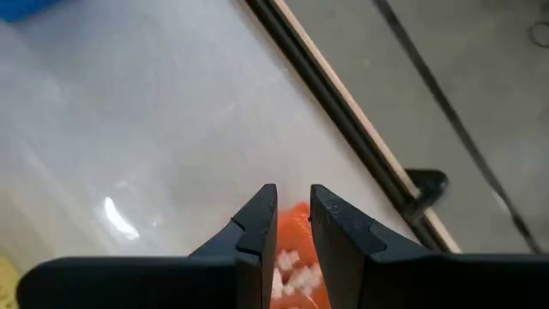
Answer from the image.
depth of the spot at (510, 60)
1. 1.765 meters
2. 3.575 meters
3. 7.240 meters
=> 1
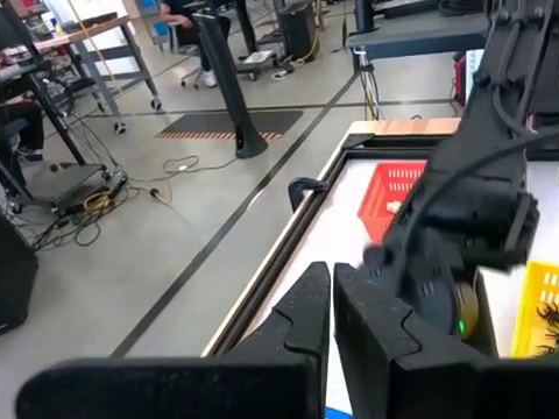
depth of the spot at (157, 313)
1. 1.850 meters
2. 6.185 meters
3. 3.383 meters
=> 1
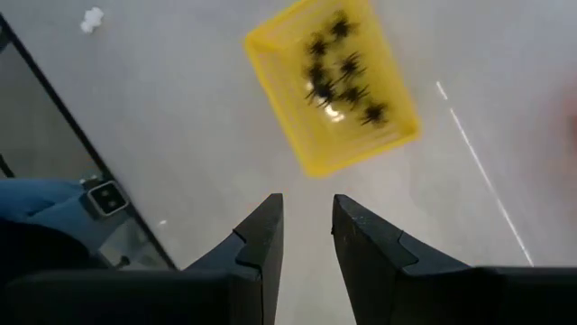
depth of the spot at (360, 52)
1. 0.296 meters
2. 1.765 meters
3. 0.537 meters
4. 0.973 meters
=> 1
